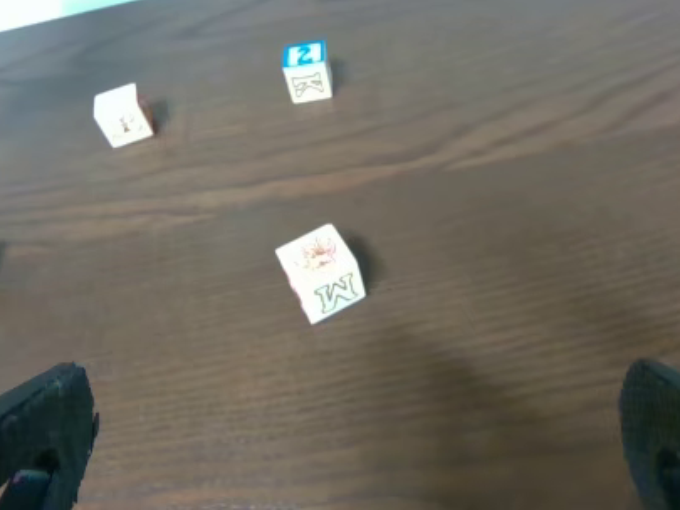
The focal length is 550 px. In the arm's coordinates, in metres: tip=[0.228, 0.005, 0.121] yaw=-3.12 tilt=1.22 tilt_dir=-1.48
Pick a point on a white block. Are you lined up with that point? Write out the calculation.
White block: pixel (318, 264)
Spot straight below the gripper: below the picture
Offset right in the picture ≈ -0.035 m
Offset up in the picture ≈ 0.119 m
Picture right, in the arm's axes = (cos(yaw), sin(yaw)) = (cos(-3.12), sin(-3.12)) = (-1.000, -0.022)
Picture up, in the arm's axes = (-sin(yaw), cos(yaw)) = (0.022, -1.000)
Move = offset right × picture right + offset up × picture up = -0.035 × (-1.000, -0.022) + 0.119 × (0.022, -1.000) = (0.038, -0.118) m
Goal = tip + move = (0.228, 0.005) + (0.038, -0.118) = (0.266, -0.113) m
Distance to move = √(0.038² + (-0.118)²) = 0.124 m
Lined up (within 0.02 m)? 0.124 ≥ 0.02, so no
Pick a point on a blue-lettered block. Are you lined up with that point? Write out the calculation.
Blue-lettered block: pixel (308, 72)
Spot straight below the gripper: below the picture
Offset right in the picture ≈ -0.050 m
Offset up in the picture ≈ 0.285 m
Picture right, in the arm's axes = (cos(yaw), sin(yaw)) = (cos(-3.12), sin(-3.12)) = (-1.000, -0.022)
Picture up, in the arm's axes = (-sin(yaw), cos(yaw)) = (0.022, -1.000)
Move = offset right × picture right + offset up × picture up = -0.050 × (-1.000, -0.022) + 0.285 × (0.022, -1.000) = (0.056, -0.284) m
Goal = tip + move = (0.228, 0.005) + (0.056, -0.284) = (0.284, -0.279) m
Distance to move = √(0.056² + (-0.284)²) = 0.289 m
Lined up (within 0.02 m)? 0.289 ≥ 0.02, so no
